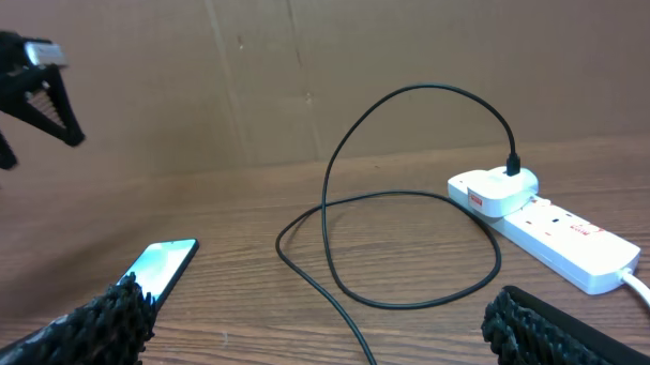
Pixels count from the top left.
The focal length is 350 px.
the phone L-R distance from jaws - 21 cm left.
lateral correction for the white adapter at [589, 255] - Right.
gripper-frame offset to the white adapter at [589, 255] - 22 cm right / 11 cm down / 17 cm forward.
